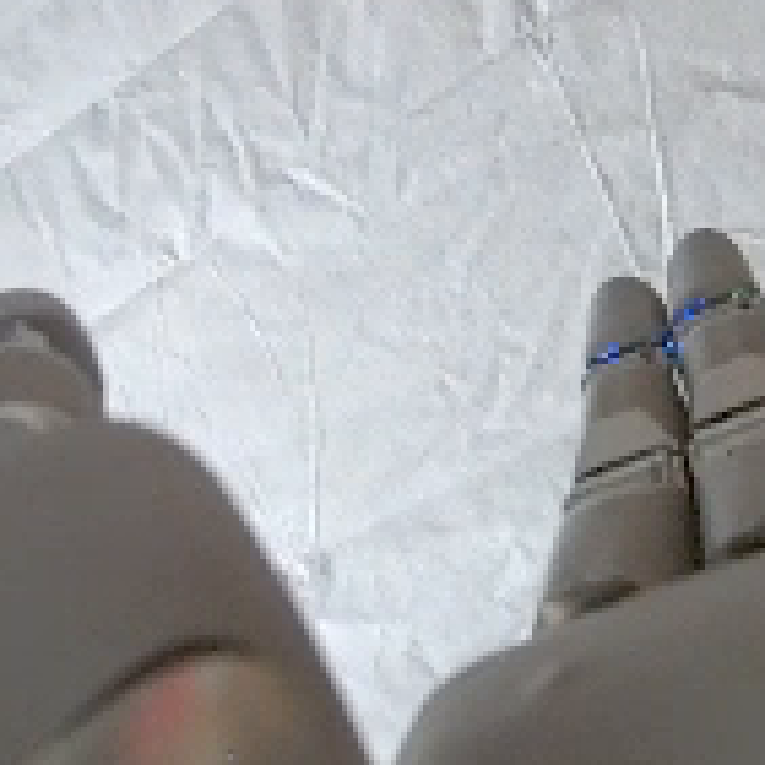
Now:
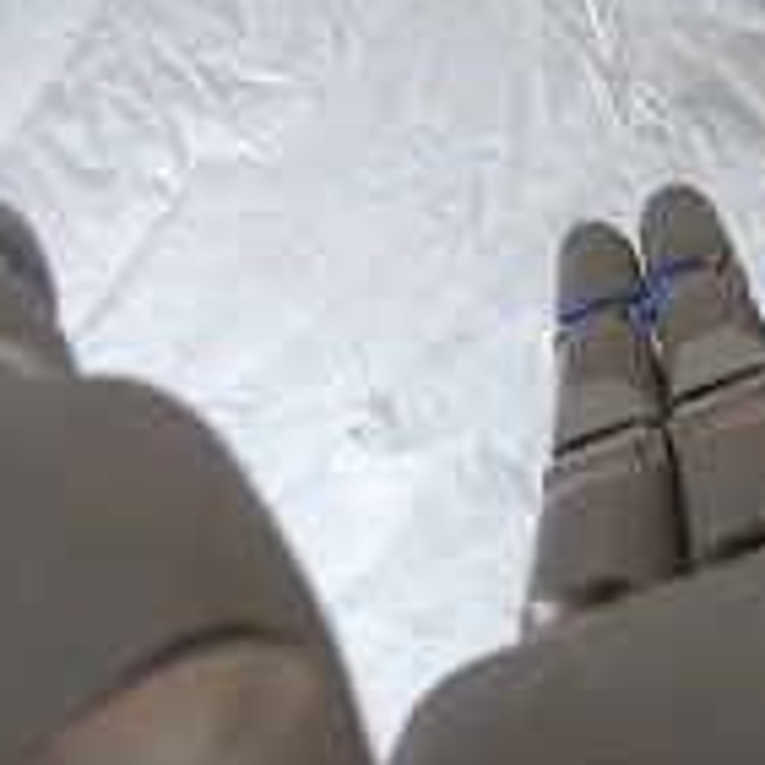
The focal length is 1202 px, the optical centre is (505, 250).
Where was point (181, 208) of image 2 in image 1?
[184, 279]
